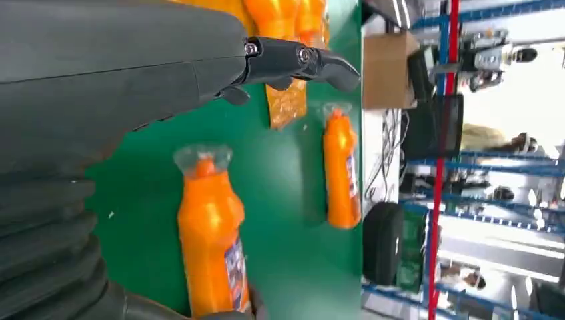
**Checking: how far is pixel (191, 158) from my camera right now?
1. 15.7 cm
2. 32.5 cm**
2

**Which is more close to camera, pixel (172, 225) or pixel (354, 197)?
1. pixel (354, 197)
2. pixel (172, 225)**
2

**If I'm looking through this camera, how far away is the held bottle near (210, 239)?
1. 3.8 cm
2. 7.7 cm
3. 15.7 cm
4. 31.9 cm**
4

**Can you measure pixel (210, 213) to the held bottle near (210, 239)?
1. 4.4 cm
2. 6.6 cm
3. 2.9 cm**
3

